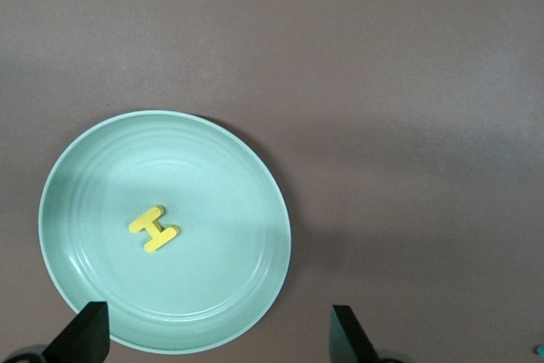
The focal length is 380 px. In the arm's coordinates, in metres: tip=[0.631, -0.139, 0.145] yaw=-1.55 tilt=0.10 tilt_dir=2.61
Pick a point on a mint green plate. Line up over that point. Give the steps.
Mint green plate: pixel (257, 198)
Spot straight below the gripper: (241, 226)
Error right in the image: about 0.015 m
Error up in the image: about 0.026 m
Image right, in the arm's axes = (cos(yaw), sin(yaw)) = (cos(-1.55), sin(-1.55)) = (0.021, -1.000)
Image up, in the arm's axes = (-sin(yaw), cos(yaw)) = (1.000, 0.021)
Move = error right * image right + error up * image up = 0.015 * (0.021, -1.000) + 0.026 * (1.000, 0.021) = (0.026, -0.014) m
Goal = tip + move = (0.631, -0.139) + (0.026, -0.014) = (0.657, -0.153) m
Distance to move = sqrt(0.026^2 + (-0.014)^2) = 0.030 m
Lined up before moving (within 0.02 m)? 0.030 >= 0.02, so no
